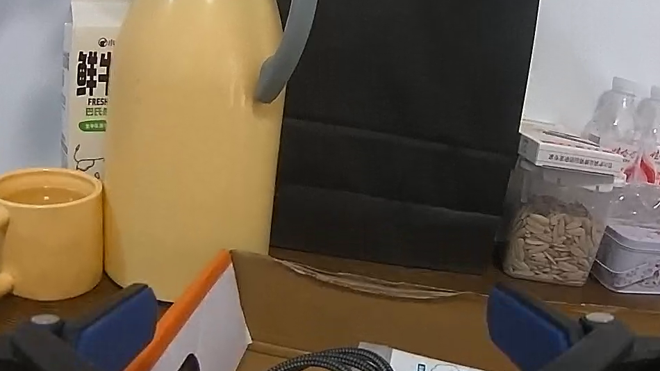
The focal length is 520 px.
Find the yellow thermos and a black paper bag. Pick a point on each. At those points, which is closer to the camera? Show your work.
Yellow thermos: at (199, 112), depth ~ 34.6 cm
Black paper bag: at (403, 105), depth ~ 48.8 cm
Depths: 34.6 < 48.8
Closer: yellow thermos
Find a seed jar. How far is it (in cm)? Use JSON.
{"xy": [553, 231], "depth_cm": 48.6}
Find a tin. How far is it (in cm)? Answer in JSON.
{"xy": [643, 266], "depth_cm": 47.9}
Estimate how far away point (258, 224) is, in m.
0.399
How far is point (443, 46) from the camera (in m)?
0.474
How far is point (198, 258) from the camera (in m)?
0.368
